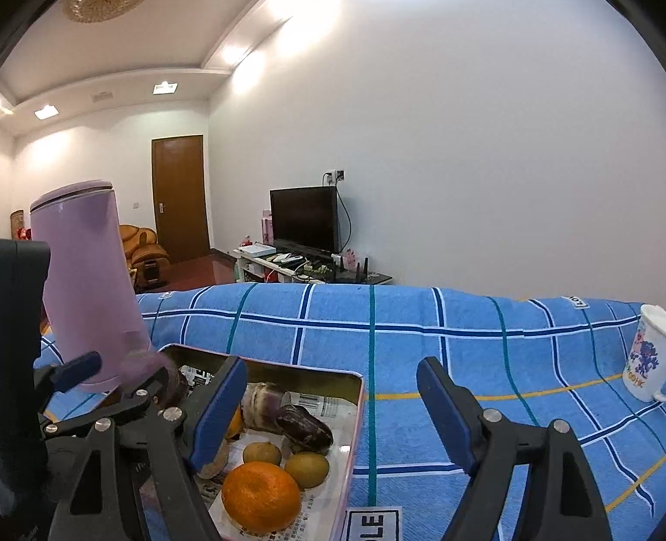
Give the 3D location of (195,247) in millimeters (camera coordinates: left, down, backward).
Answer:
(2254, -414, -3967)

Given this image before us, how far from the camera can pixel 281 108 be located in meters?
2.11

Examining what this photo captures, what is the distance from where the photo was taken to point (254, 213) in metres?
2.83

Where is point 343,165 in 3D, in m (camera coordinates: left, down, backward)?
(-0.071, -0.721, -1.723)

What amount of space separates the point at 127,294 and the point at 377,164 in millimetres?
1523

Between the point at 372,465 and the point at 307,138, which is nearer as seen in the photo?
the point at 372,465

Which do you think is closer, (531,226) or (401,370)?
(401,370)

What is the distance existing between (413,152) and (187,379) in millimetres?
1457

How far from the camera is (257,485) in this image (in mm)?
107

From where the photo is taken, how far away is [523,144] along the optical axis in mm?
869

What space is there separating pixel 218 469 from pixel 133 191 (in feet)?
14.40

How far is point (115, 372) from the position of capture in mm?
213

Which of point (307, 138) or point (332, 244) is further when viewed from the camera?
point (307, 138)

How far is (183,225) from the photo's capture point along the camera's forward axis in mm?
3758

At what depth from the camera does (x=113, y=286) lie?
0.22m

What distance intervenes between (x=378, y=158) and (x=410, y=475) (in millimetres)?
1604

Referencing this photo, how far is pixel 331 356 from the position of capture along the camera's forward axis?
0.27 meters
